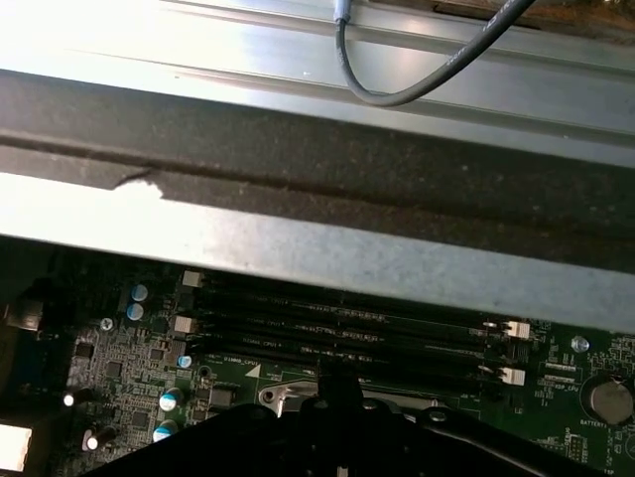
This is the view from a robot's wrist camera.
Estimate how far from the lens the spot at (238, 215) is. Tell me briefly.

Around 4.4 centimeters.

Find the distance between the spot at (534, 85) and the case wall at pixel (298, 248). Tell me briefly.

24.2 centimeters or so.

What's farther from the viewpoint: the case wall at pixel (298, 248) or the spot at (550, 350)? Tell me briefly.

The spot at (550, 350) is the more distant one.

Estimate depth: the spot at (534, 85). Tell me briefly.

Roughly 22.6 centimeters.

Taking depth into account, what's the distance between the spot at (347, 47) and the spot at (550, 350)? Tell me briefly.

About 19.7 centimeters, straight-line.

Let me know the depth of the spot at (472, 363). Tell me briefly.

Depth: 18.9 centimeters.

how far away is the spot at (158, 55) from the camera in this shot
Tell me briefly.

I'd estimate 22.6 centimeters.

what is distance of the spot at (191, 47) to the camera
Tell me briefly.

22.7 centimeters.

